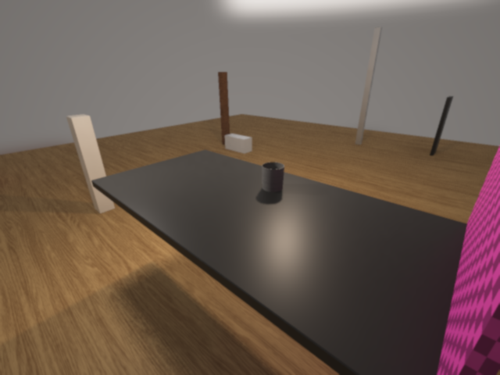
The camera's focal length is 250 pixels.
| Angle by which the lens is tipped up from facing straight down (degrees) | 65 |
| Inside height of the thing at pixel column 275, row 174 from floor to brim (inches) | 3.2 |
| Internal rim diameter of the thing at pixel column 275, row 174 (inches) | 3.0 |
